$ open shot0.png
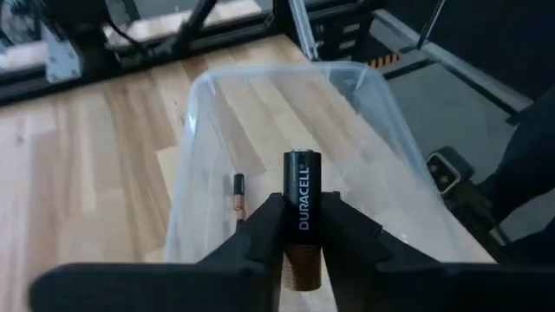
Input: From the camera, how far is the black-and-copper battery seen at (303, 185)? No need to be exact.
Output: Approx. 9 cm.
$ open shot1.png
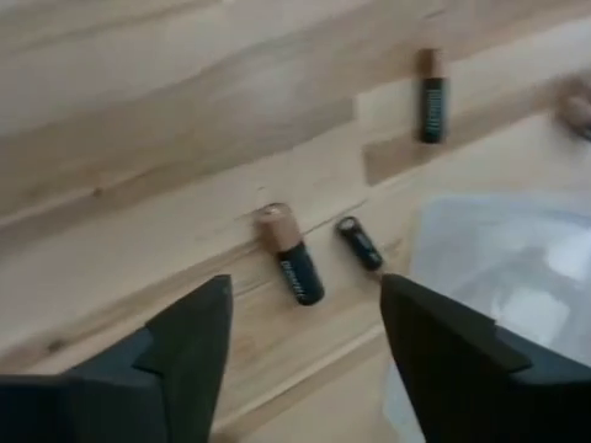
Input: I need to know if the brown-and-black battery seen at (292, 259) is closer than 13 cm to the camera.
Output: No.
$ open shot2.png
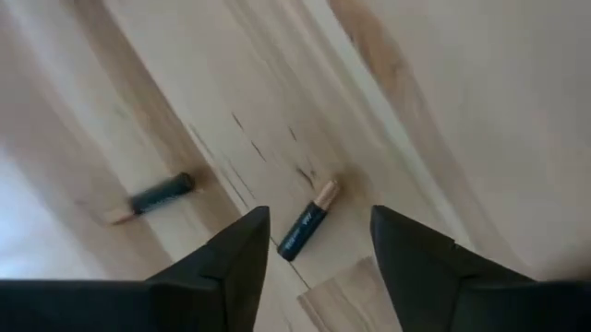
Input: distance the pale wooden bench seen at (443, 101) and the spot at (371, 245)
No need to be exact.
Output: Approx. 8 cm.
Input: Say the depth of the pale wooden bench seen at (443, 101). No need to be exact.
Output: Approx. 14 cm.
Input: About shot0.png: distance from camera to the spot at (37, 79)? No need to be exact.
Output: Approx. 50 cm.
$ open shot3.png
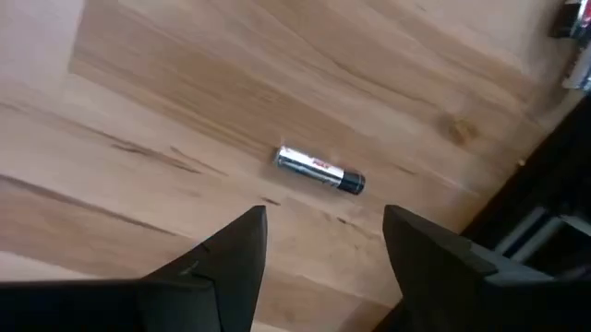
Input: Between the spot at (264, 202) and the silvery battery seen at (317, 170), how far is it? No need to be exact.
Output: Approx. 3 cm.
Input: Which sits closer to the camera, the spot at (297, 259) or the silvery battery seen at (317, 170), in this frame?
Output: The silvery battery seen at (317, 170).
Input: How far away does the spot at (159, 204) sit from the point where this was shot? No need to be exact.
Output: Approx. 14 cm.
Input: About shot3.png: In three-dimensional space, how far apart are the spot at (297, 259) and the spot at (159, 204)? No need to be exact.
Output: Approx. 7 cm.
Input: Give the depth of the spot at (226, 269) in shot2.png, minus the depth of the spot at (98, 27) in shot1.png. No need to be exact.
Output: -7 cm.
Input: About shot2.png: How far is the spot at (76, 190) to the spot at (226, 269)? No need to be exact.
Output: Approx. 14 cm.
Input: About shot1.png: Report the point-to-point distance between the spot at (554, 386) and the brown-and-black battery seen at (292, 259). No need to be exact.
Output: Approx. 13 cm.
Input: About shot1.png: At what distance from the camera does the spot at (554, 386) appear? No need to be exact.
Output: Approx. 5 cm.
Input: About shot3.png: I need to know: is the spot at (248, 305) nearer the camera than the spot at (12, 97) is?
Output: Yes.
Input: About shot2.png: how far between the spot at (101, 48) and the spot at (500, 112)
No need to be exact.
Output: Approx. 20 cm.
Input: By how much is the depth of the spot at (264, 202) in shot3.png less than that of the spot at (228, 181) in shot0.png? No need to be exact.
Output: 25 cm.
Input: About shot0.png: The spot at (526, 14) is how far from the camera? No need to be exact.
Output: Approx. 155 cm.
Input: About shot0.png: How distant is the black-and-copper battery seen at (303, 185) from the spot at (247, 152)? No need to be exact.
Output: Approx. 34 cm.
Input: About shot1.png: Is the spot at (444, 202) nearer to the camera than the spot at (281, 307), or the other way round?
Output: The spot at (281, 307).
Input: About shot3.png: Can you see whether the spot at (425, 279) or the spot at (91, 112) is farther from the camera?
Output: The spot at (91, 112).
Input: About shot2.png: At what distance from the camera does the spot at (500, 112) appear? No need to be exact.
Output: Approx. 14 cm.
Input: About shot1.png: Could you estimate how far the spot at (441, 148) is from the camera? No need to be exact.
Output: Approx. 22 cm.
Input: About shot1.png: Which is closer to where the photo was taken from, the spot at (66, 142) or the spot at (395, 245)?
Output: The spot at (66, 142).
